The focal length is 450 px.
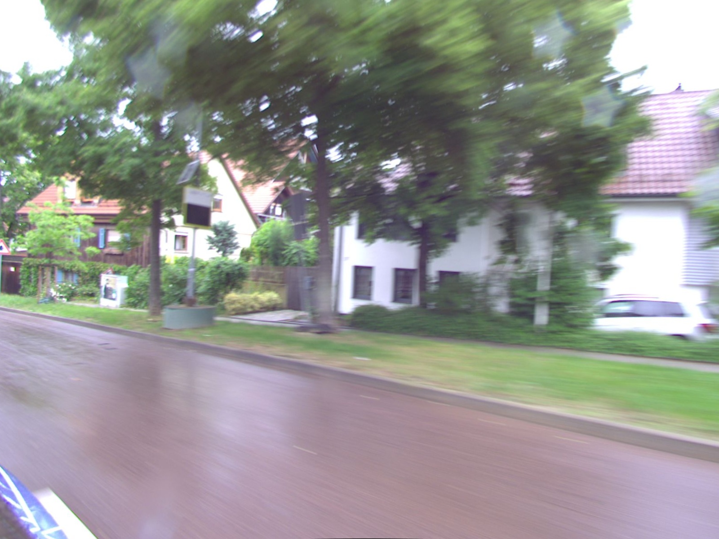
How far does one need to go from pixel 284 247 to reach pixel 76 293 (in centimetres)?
1371

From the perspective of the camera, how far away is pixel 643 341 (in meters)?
9.37

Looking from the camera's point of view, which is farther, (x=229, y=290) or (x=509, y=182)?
(x=229, y=290)

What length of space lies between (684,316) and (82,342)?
46.9 ft

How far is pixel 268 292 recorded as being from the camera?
2153cm

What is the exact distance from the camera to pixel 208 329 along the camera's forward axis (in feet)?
33.6

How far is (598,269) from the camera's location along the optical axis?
11733 mm

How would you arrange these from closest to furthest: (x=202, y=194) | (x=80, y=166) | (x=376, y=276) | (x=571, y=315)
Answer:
(x=571, y=315) < (x=202, y=194) < (x=80, y=166) < (x=376, y=276)

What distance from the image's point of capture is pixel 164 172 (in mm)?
12803

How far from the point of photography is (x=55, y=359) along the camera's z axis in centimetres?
802

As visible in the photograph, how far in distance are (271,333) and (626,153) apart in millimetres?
8002

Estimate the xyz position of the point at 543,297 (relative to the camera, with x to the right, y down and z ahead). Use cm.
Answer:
(445, 65, 1076)

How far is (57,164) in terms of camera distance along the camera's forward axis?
1229 cm

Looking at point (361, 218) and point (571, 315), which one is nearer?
point (571, 315)

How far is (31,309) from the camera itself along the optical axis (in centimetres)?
1778

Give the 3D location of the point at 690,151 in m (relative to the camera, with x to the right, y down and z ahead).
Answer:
(11.26, -3.89, 14.95)

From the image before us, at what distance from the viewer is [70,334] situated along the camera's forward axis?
11.5 meters

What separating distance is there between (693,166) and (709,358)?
877 cm

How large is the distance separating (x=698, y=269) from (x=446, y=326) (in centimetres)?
906

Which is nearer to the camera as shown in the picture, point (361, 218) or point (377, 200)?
point (377, 200)

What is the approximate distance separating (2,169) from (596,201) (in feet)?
130

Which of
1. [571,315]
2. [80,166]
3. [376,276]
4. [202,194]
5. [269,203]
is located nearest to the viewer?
[571,315]

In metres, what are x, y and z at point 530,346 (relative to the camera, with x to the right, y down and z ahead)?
(4.04, 1.77, 10.45)
